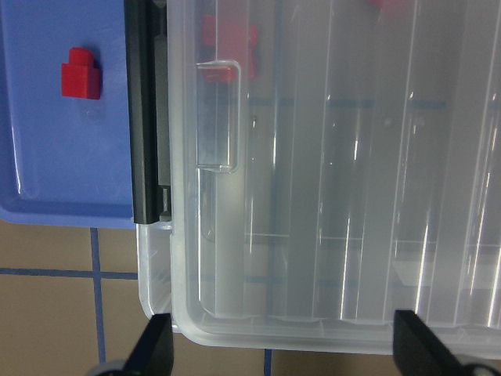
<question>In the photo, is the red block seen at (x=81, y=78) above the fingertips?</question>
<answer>yes</answer>
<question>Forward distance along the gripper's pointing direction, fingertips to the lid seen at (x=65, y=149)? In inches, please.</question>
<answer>12.3 inches</answer>
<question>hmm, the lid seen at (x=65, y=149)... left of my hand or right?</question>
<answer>left</answer>
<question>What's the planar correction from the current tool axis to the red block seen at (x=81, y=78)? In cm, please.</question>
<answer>left 21.2 centimetres; up 15.5 centimetres</answer>
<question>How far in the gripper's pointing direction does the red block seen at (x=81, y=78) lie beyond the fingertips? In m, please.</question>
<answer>0.274 metres</answer>
